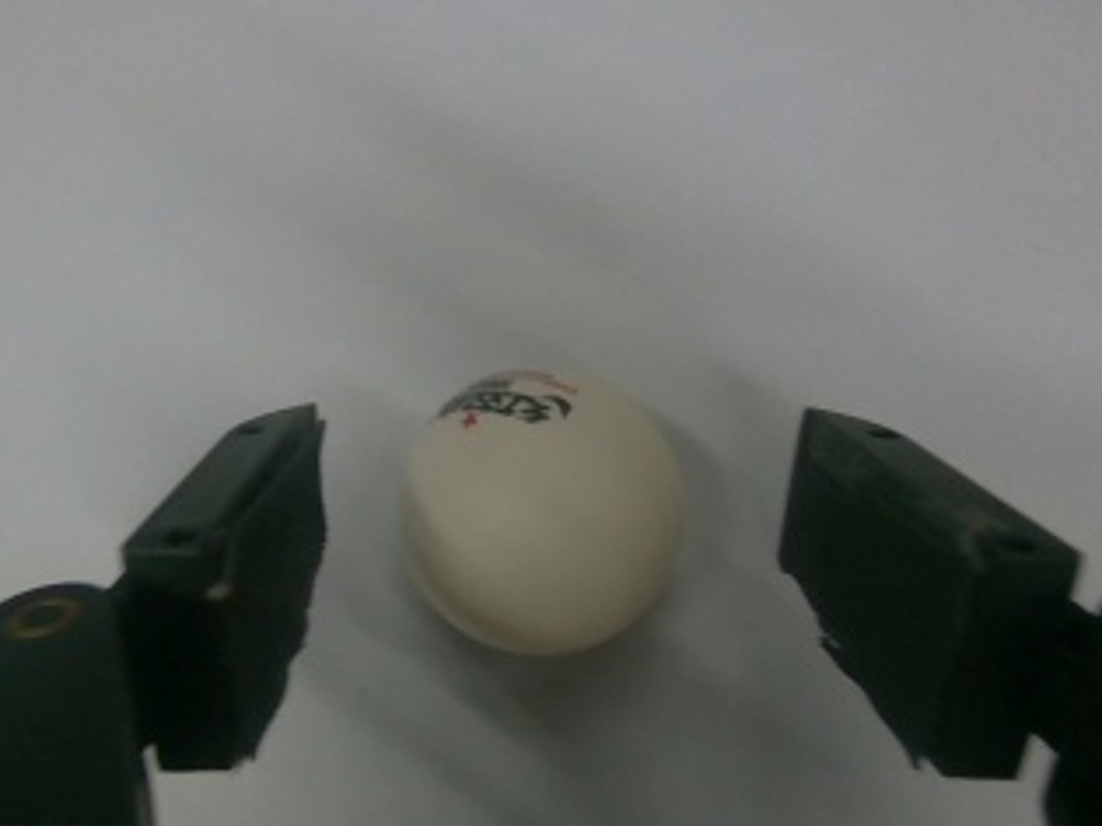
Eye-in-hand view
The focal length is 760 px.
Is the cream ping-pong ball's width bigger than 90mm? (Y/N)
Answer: N
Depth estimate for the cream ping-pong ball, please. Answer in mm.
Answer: 92mm
